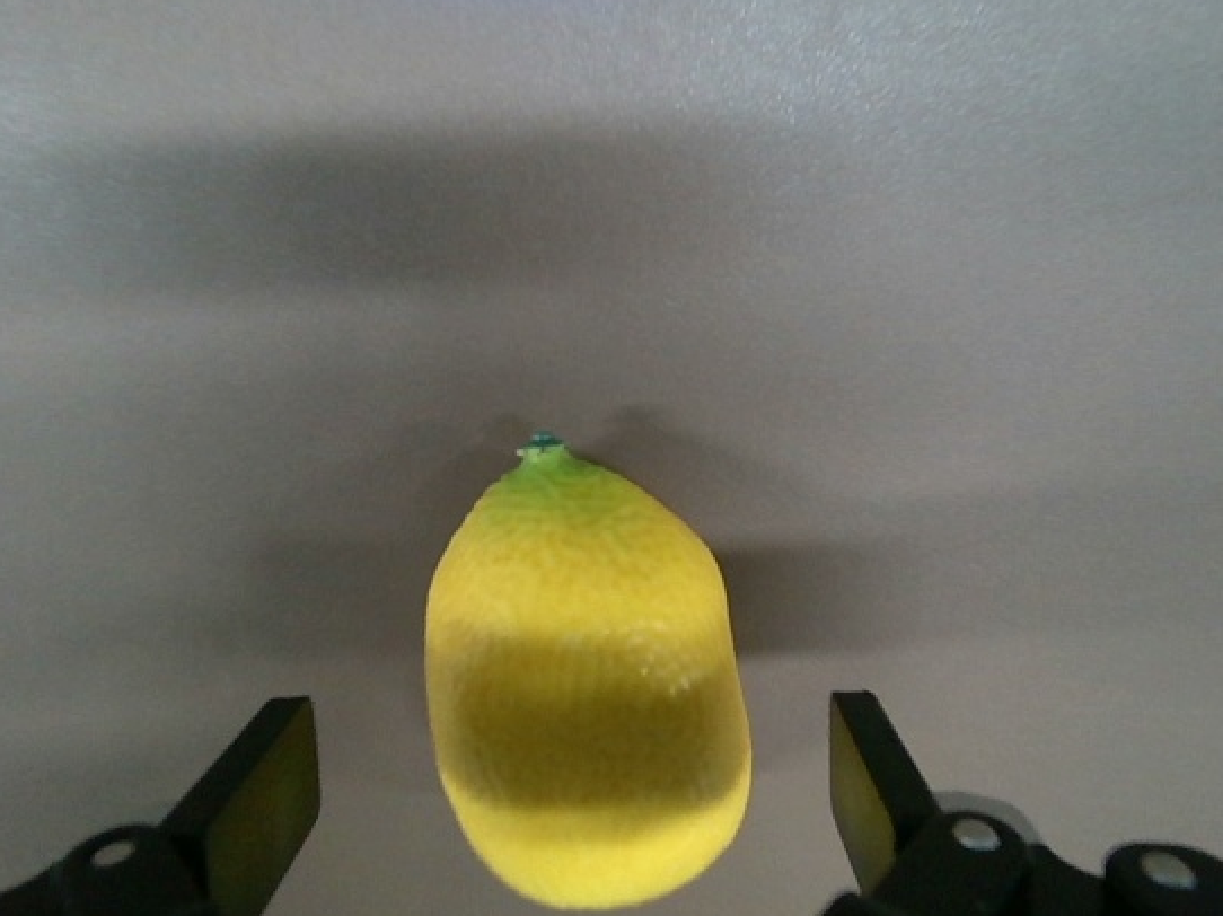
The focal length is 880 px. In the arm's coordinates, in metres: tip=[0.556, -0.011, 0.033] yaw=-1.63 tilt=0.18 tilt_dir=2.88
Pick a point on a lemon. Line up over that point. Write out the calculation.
Lemon: at (585, 691)
Going straight down, the gripper lands at: (575, 707)
Error right in the picture ≈ 0.004 m
Error up in the picture ≈ 0.017 m
Picture right, in the arm's axes = (cos(yaw), sin(yaw)) = (cos(-1.63), sin(-1.63)) = (-0.059, -0.998)
Picture up, in the arm's axes = (-sin(yaw), cos(yaw)) = (0.998, -0.059)
Move = error right × picture right + error up × picture up = 0.004 × (-0.059, -0.998) + 0.017 × (0.998, -0.059) = (0.017, -0.005) m
Goal = tip + move = (0.556, -0.011) + (0.017, -0.005) = (0.573, -0.016) m
Distance to move = √(0.017² + (-0.005)²) = 0.018 m
Lined up to begin with (within 0.02 m)? 0.018 < 0.02, so yes
